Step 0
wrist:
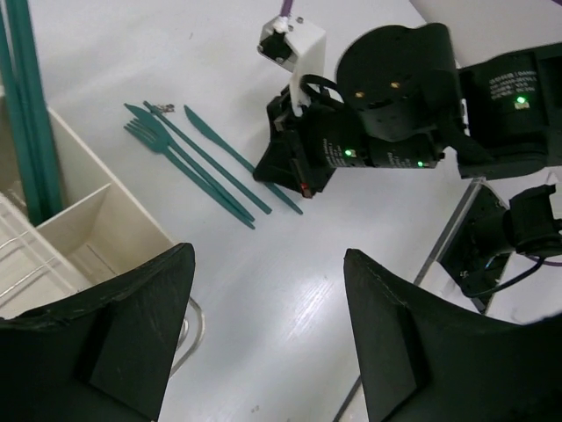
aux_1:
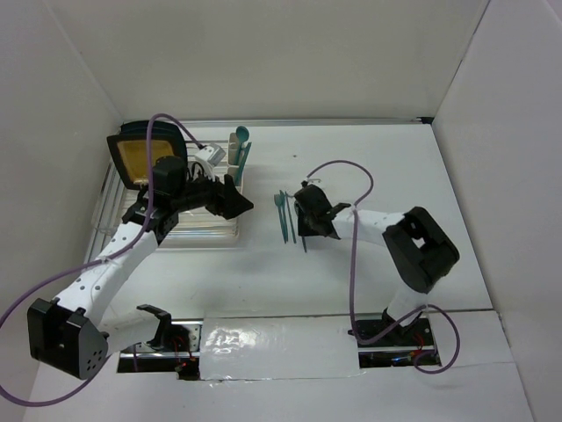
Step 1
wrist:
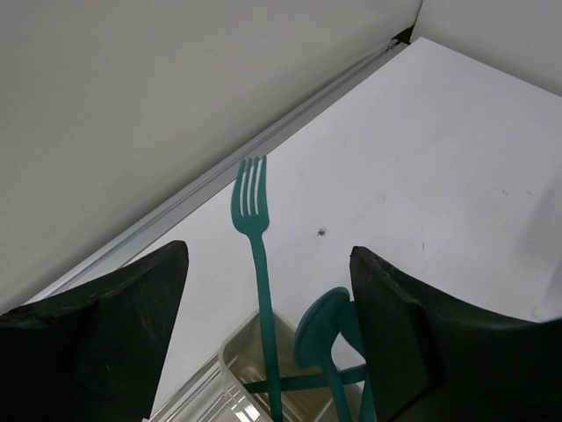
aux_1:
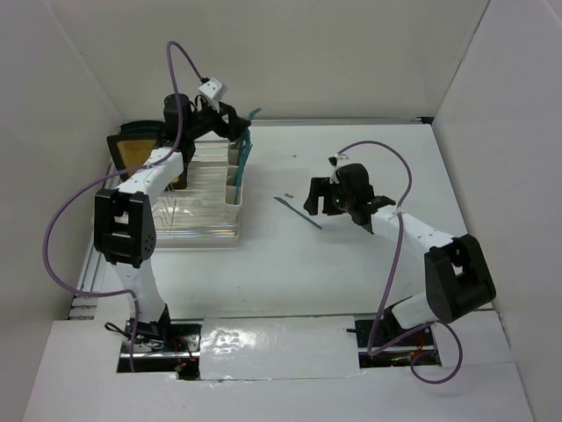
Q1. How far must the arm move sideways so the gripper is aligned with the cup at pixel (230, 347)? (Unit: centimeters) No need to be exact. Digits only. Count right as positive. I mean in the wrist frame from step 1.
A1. -2

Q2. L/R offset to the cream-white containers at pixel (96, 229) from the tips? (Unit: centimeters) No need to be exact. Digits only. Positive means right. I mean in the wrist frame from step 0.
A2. -12

